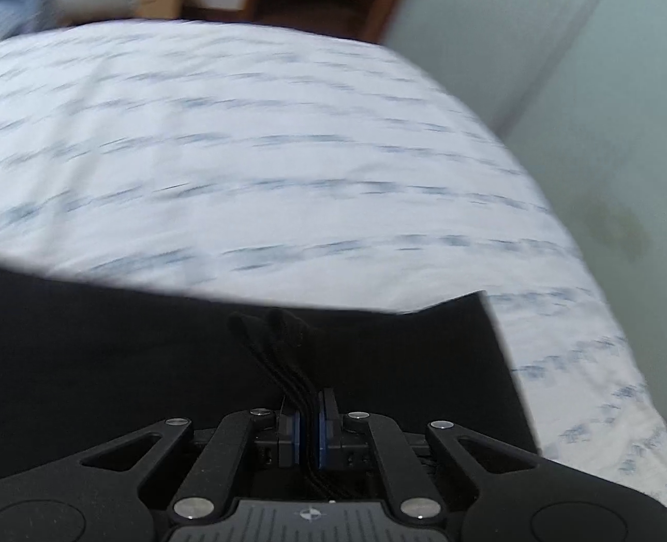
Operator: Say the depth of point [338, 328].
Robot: 21.3 centimeters
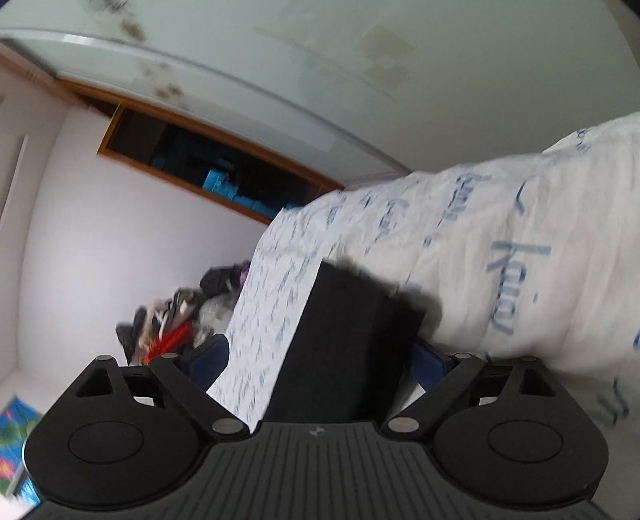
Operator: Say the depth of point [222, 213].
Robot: 254.4 centimeters
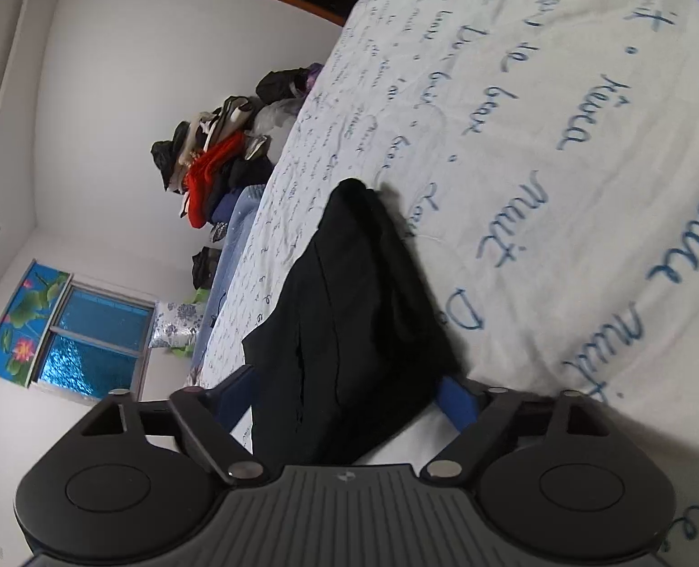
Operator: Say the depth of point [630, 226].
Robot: 8.0 centimeters
